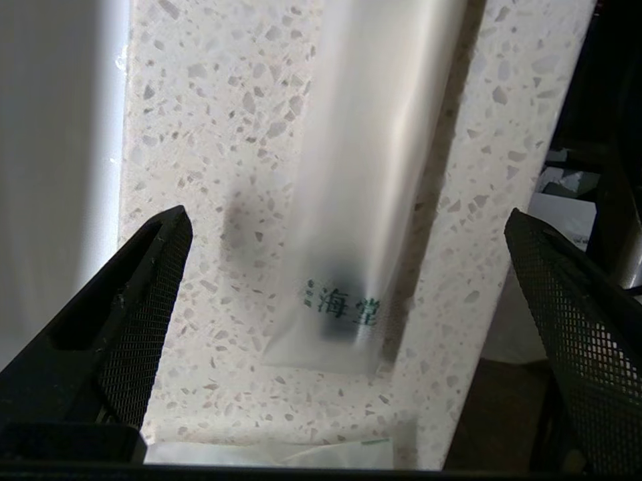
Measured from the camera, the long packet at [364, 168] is 13 cm away.
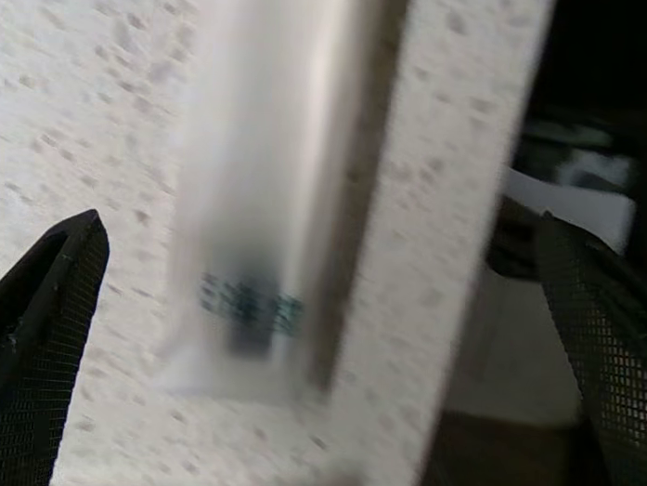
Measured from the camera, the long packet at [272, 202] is 14 cm away.
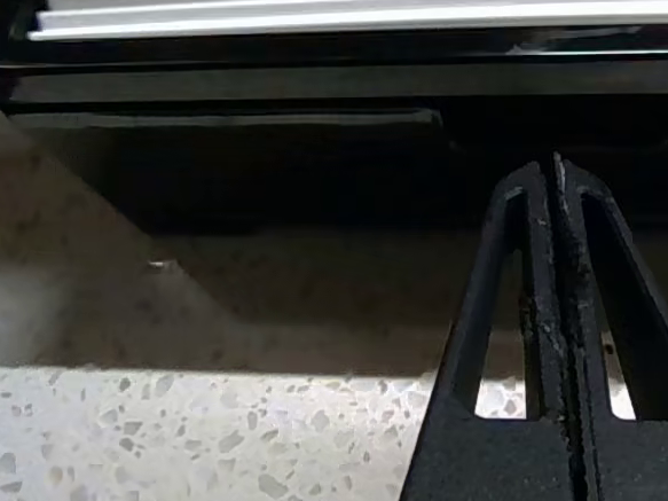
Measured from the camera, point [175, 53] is 14 cm away.
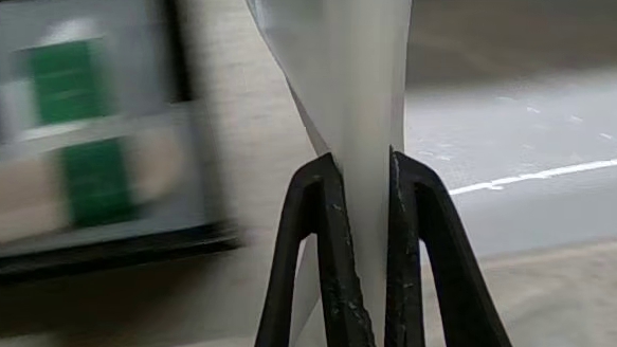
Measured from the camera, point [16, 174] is 24 cm away.
